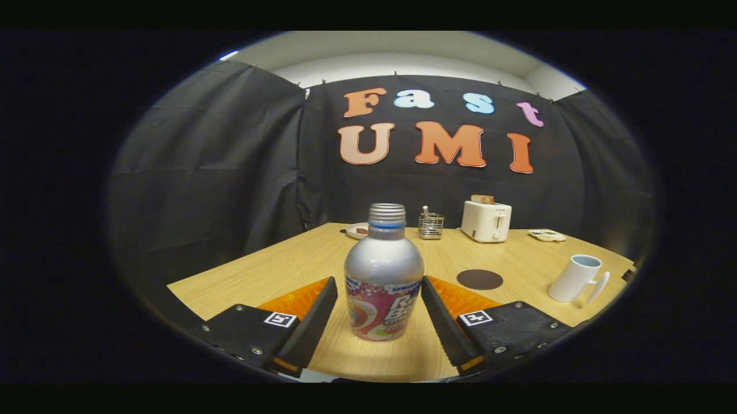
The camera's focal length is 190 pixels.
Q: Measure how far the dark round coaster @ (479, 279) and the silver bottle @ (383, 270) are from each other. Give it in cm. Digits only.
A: 29
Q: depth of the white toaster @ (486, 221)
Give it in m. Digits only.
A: 0.51
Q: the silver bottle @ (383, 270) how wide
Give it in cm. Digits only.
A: 6
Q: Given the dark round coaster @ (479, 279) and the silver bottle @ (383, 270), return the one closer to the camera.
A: silver bottle
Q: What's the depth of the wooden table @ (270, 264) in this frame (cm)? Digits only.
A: 35
